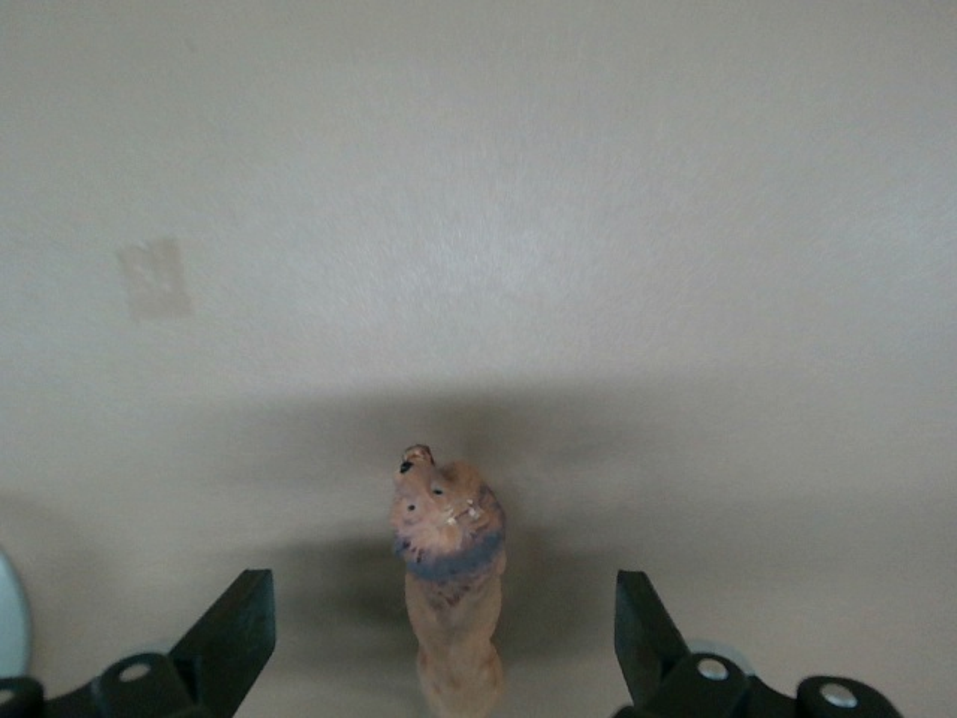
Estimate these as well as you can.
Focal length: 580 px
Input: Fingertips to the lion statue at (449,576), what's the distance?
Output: Right now, the lion statue at (449,576) is 0.5 cm from the gripper tips.
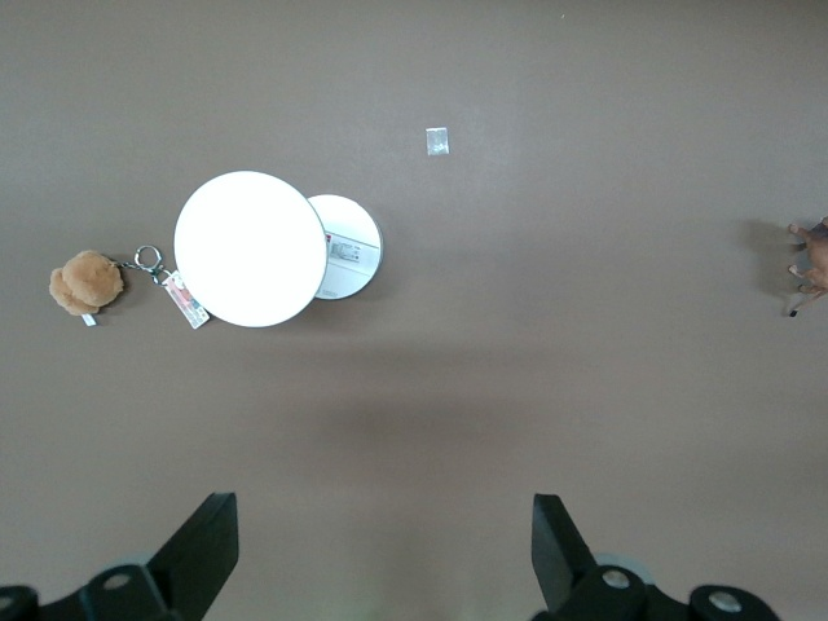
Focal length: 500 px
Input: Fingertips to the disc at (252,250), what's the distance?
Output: Right now, the disc at (252,250) is 26.2 cm from the gripper tips.
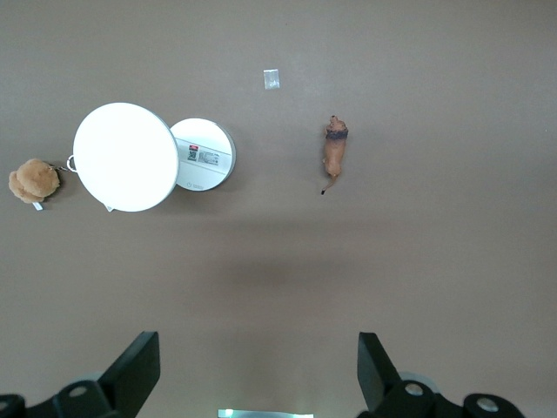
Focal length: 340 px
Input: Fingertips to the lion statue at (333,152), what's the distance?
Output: Right now, the lion statue at (333,152) is 40.6 cm from the gripper tips.
